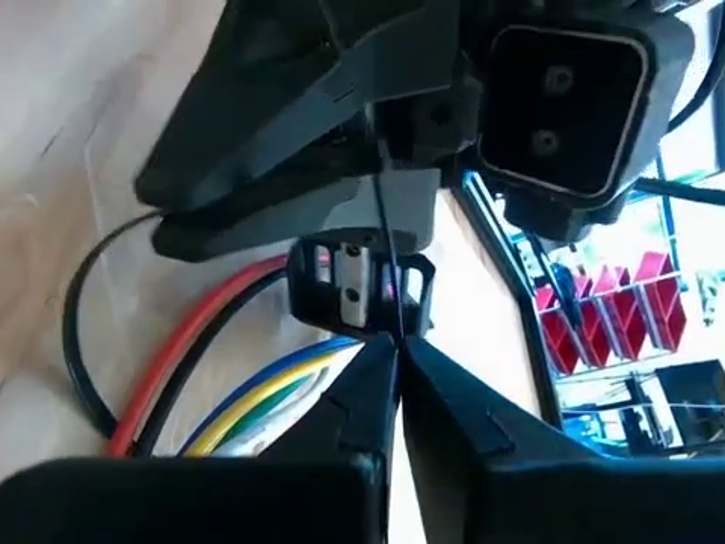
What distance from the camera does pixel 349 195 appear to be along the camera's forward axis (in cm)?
12.6

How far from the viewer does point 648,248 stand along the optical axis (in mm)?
3303

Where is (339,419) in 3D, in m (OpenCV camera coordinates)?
(-0.003, 0.020, 0.066)

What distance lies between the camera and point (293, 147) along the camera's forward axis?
0.335ft

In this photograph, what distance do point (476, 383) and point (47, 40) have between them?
16.0cm

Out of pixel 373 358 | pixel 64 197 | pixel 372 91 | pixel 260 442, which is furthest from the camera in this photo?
pixel 260 442

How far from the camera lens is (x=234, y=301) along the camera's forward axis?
0.589 ft

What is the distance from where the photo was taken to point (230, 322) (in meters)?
0.176

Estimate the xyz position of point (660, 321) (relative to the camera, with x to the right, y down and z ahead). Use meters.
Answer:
(1.988, 0.328, 3.289)

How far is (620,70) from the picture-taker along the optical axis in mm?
133

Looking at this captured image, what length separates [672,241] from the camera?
126.28 inches

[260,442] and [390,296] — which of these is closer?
[260,442]

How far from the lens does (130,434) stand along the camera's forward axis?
0.125 metres

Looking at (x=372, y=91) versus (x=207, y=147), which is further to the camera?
(x=372, y=91)

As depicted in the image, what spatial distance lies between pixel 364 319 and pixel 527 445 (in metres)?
0.127

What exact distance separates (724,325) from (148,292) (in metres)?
3.963

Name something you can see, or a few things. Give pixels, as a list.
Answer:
- strap [393, 272]

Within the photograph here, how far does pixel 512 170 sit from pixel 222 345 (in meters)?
0.114
